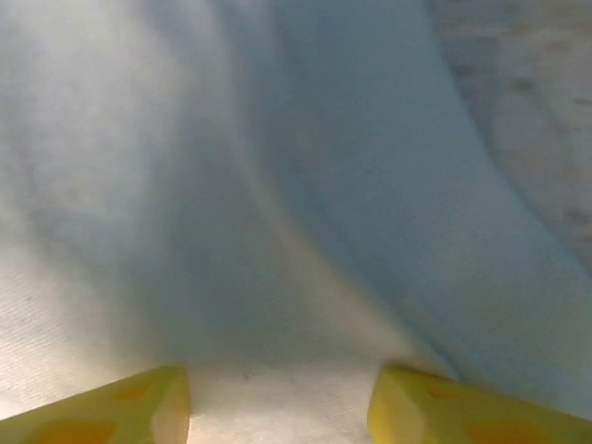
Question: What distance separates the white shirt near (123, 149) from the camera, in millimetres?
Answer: Its depth is about 91 millimetres.

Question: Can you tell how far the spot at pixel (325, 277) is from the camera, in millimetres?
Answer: Approximately 89 millimetres.

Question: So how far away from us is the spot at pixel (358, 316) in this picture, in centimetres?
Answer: 9 centimetres from the camera.

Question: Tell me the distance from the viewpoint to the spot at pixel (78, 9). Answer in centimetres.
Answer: The depth is 9 centimetres.

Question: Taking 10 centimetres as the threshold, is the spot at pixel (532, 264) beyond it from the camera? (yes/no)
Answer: No

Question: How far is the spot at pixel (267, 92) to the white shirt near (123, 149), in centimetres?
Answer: Roughly 3 centimetres in a straight line.

